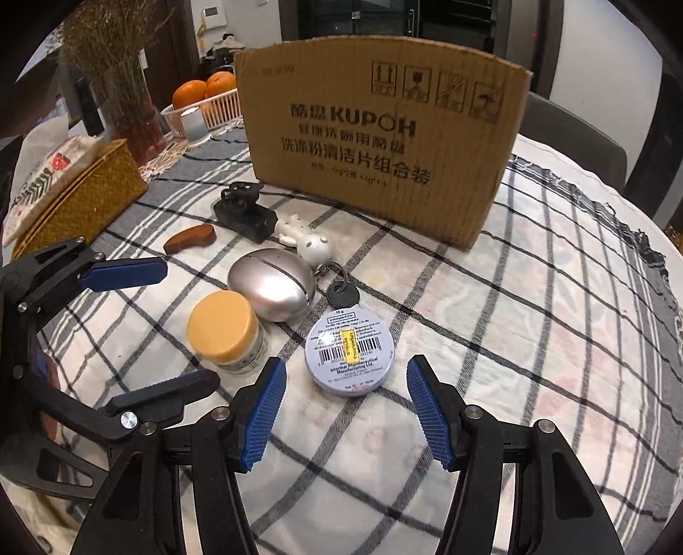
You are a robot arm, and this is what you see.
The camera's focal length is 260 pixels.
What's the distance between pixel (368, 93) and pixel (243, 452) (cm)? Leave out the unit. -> 19.5
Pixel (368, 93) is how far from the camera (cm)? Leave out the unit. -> 13.4
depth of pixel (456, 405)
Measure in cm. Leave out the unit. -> 7.7
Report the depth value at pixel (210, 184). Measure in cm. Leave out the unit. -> 27.6
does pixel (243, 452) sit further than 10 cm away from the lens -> nope
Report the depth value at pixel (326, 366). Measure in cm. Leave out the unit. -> 13.3
